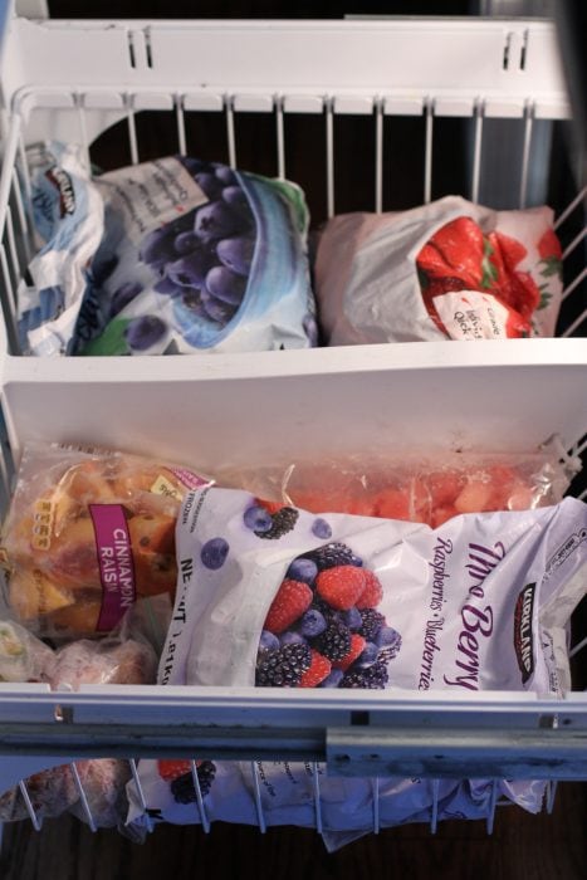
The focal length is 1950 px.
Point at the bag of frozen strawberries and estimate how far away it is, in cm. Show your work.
Position in the image: (439, 274)
Edges: (316, 279), (559, 269)
Size in pixels = √((559 − 316)² + (279 − 269)²) = 243 px
Physical size ≈ 24.0 cm
Depth = focal length × physical size ÷ size in pixels = 1950 × 24.0 ÷ 243 = 192.6 cm
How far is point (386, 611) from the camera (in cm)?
166.9
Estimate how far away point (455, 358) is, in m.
1.73
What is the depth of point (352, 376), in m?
1.74
